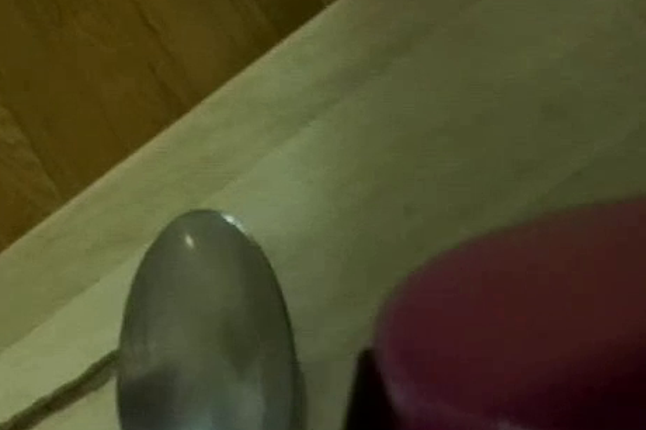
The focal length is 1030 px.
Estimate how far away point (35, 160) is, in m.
1.280
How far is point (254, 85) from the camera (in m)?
0.238
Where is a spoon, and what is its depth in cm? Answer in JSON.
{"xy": [208, 368], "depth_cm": 21.2}
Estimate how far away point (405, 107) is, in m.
0.229
